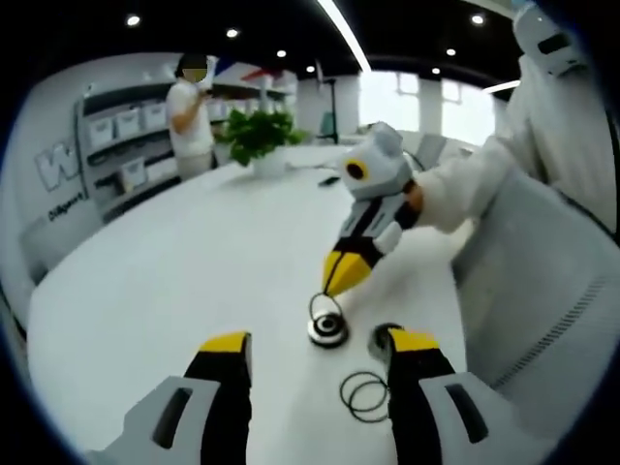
How far is the potted plant at x=257, y=133 from where the picture was taken (inches)?
Answer:
Roughly 26.5 inches from the viewpoint.
Find the distance between the point at x=178, y=215 and the camera. Measure in inches.
Answer:
That's 21.3 inches.
Relative to the camera, is the point at x=208, y=322 farther off than the point at x=374, y=365?
Answer:
yes
Which is at a greater distance from the camera, the point at x=335, y=238 or the wheel at x=327, y=331?
Answer:
The point at x=335, y=238 is further.
More than 400 inches between the camera and the point at x=297, y=108?
Answer:
no
Which sits in front relative to the camera, the point at x=393, y=196 or the point at x=206, y=271?
Answer:
The point at x=393, y=196 is nearer.
